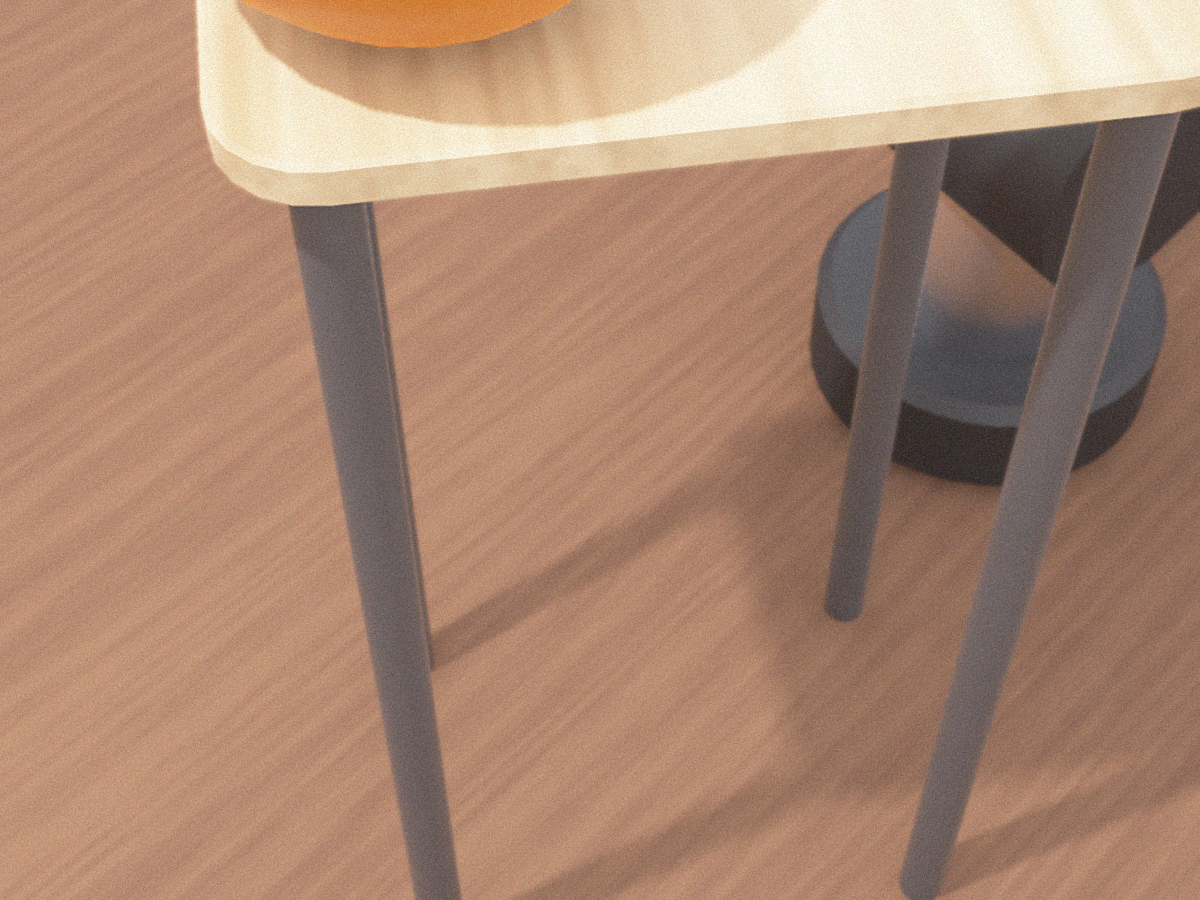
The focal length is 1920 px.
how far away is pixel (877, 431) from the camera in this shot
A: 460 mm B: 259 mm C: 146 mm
A: 460 mm
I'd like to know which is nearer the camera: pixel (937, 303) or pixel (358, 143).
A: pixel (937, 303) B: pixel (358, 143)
B: pixel (358, 143)
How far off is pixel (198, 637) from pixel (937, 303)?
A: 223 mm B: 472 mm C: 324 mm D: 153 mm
A: 223 mm
